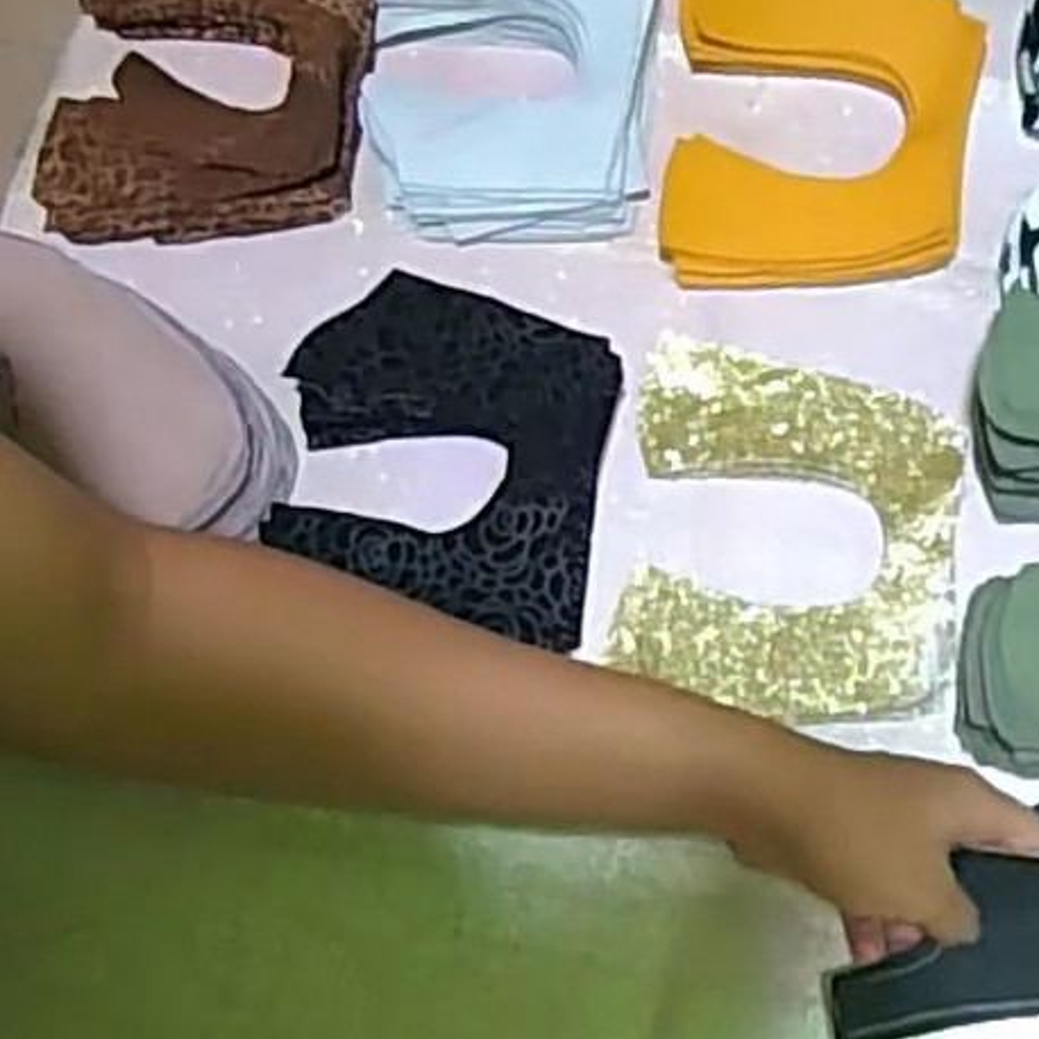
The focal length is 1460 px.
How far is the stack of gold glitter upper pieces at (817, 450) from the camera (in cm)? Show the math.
Edge pixels: (814, 370), (767, 716)
Real size ≈ 14.0 cm
Size in pixels = √((814 − 767)² + (716 − 370)²) = 349 px
Distance = focal length × real size / size in pixels = 1460 × 14.0 / 349 = 58.6 cm
